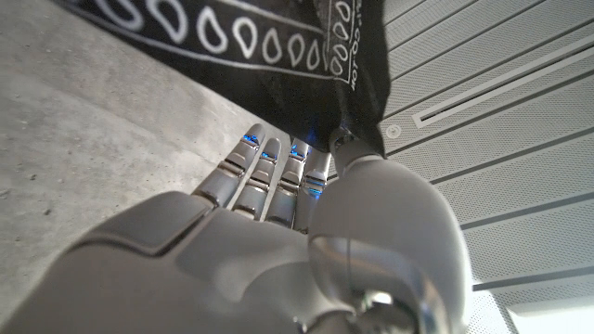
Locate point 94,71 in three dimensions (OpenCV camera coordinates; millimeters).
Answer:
(-462, -211, 461)

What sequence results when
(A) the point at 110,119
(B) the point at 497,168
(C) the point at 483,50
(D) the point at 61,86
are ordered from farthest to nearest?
(C) the point at 483,50 > (B) the point at 497,168 > (A) the point at 110,119 > (D) the point at 61,86

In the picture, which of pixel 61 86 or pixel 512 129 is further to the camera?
pixel 512 129

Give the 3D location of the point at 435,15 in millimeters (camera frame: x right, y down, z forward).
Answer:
(768, -836, 1173)

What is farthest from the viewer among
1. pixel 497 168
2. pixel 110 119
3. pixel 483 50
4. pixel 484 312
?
pixel 483 50

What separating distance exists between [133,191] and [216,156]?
0.289m

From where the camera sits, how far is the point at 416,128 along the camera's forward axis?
1.039 m

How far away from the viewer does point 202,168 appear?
64.4cm

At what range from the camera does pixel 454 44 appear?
42.30 inches

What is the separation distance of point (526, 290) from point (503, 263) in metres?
0.086

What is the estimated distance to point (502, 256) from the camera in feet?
2.466

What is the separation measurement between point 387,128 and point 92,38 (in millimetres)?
1144

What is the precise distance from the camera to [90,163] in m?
0.403

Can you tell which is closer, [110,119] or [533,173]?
[110,119]

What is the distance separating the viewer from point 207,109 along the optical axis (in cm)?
75.0

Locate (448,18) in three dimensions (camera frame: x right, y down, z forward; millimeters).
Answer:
(811, -792, 1131)

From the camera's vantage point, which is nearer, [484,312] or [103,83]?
[103,83]

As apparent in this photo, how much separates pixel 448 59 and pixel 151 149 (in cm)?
135.3

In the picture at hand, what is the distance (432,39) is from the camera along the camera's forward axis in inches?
45.00

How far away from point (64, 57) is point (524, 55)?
1.562 metres

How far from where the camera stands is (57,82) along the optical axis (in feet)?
1.305

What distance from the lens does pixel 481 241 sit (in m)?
0.794

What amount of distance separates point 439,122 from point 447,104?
0.298ft
